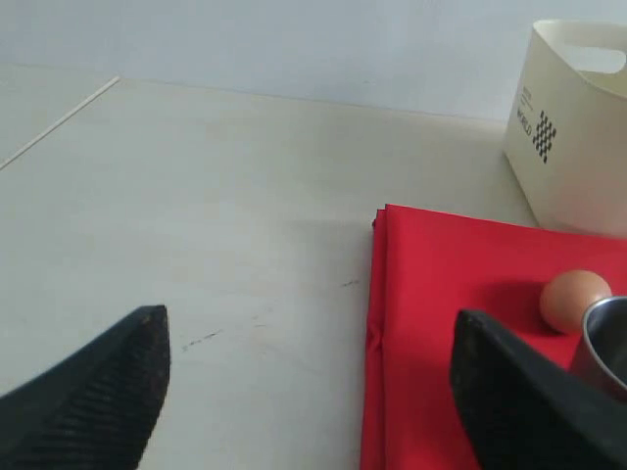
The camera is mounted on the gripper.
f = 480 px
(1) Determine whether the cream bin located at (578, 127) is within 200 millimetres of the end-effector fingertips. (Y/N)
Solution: N
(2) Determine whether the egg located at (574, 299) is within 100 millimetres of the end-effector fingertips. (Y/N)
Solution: N
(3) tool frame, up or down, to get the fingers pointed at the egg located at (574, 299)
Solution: down
